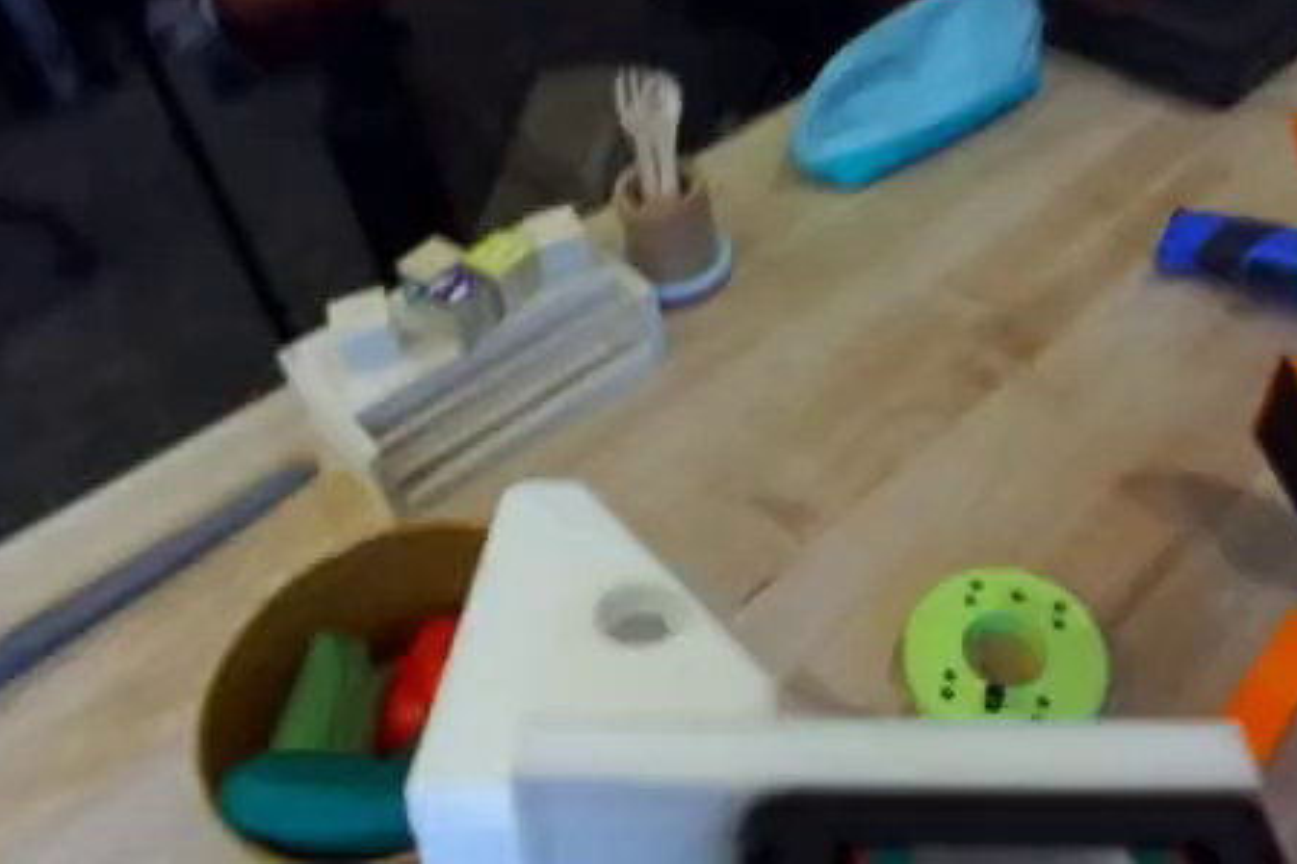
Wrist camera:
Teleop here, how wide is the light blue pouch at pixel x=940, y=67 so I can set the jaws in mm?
102 mm
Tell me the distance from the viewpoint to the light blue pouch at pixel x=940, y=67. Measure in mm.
760 mm
